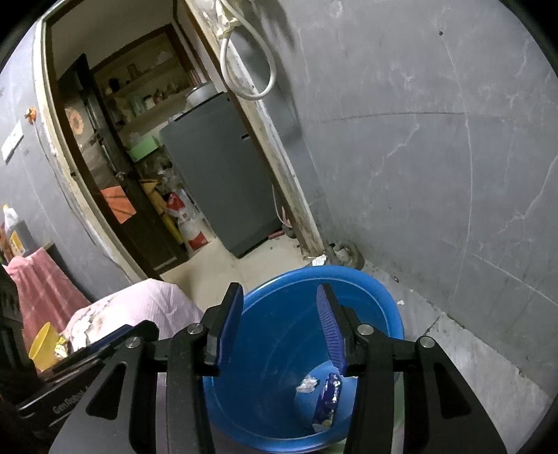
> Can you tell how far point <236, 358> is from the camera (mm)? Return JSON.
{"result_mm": 298}
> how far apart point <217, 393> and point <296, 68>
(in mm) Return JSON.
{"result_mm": 764}
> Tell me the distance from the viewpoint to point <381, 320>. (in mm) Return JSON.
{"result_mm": 218}
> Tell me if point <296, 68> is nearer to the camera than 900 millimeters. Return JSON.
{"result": true}
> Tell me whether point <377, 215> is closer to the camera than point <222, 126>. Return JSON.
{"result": true}
